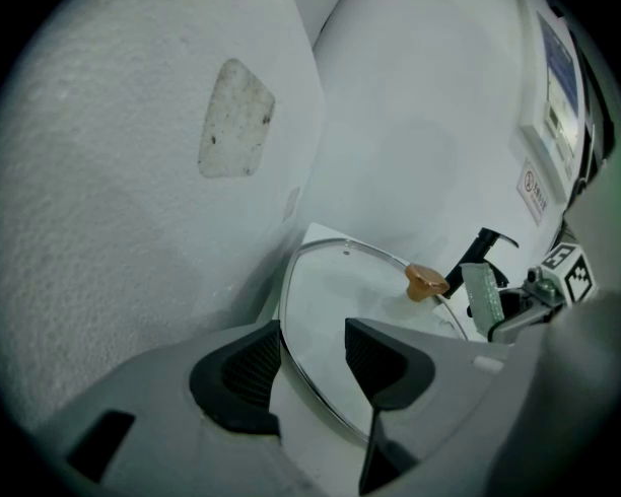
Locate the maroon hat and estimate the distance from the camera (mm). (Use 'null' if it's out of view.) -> null
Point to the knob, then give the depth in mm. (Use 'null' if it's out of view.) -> (426, 283), 129 mm
